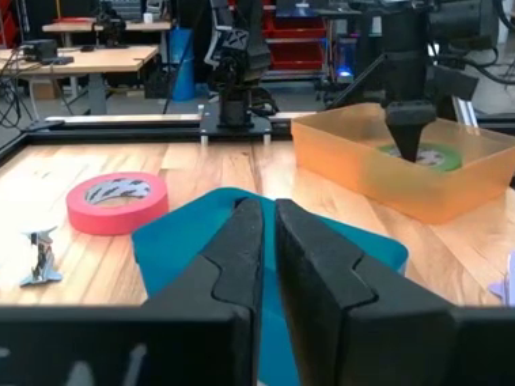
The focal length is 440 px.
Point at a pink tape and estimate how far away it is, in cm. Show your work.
Location: (95, 220)
Opposite edges: (67, 203), (167, 203)
Size in pixels = 167 - 67 = 100 px
Real size ≈ 11.2 cm
Distance = focal length * real size / size in pixels = 440 * 11.2 / 100 = 49.3 cm
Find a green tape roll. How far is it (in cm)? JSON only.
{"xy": [439, 156], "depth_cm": 59.9}
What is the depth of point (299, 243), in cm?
8.0
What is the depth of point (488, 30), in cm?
49.8
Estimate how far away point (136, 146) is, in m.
0.744
